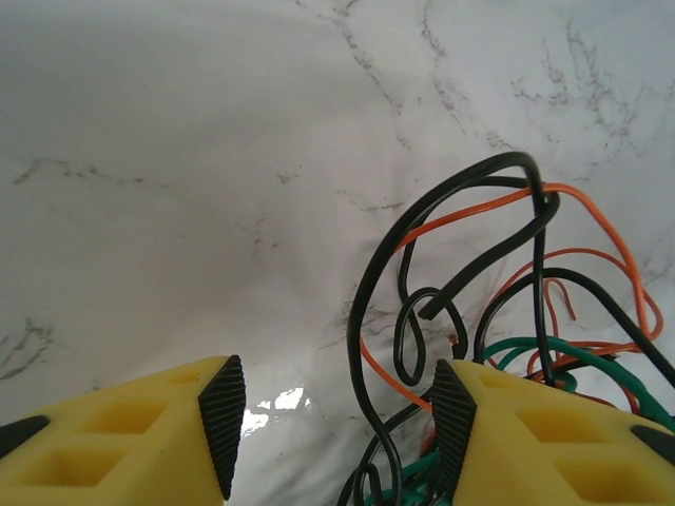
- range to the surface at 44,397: 3.4 inches
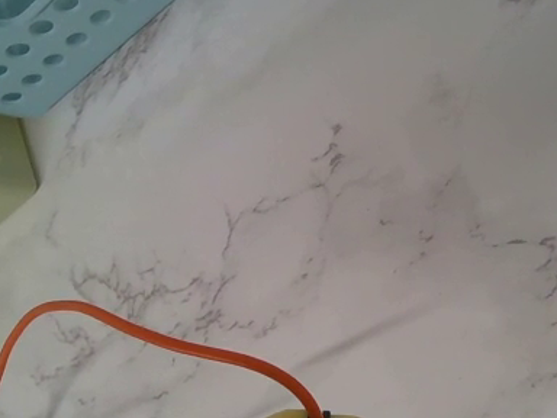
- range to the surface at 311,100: 7.8 inches
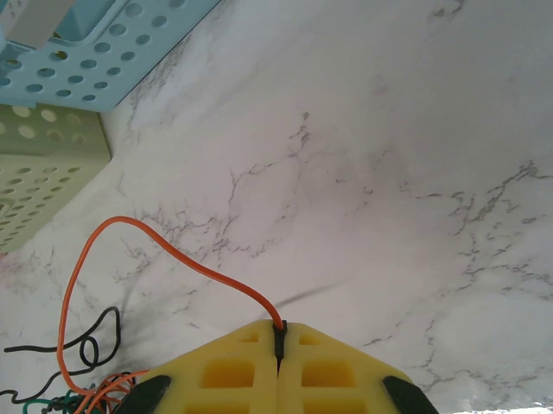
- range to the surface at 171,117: 8.4 inches
